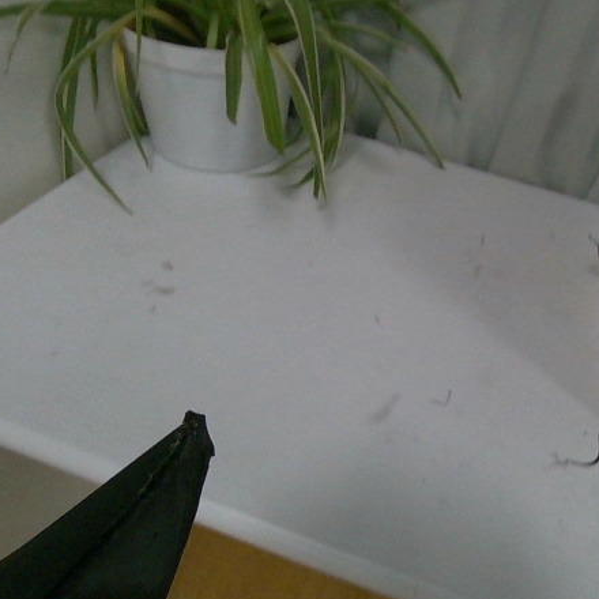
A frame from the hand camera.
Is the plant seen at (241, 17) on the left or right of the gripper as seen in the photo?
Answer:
left
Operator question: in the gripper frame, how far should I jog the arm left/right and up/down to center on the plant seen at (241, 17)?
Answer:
left 11.4 cm, then up 5.7 cm
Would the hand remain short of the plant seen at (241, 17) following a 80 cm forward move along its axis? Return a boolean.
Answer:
false
